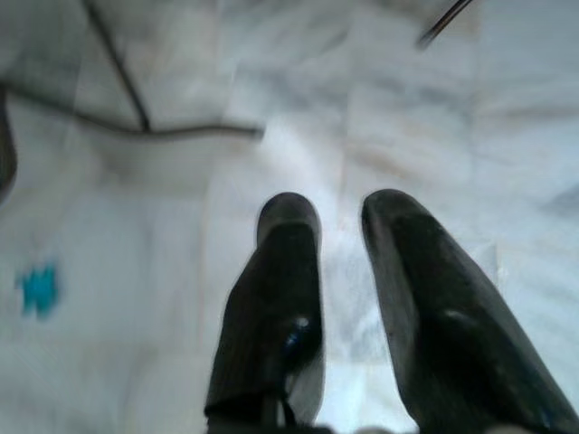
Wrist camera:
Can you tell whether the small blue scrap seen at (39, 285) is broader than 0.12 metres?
No
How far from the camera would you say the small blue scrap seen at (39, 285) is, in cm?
It's roughly 69.8 centimetres from the lens.
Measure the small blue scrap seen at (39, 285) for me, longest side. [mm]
It's 98 millimetres long.
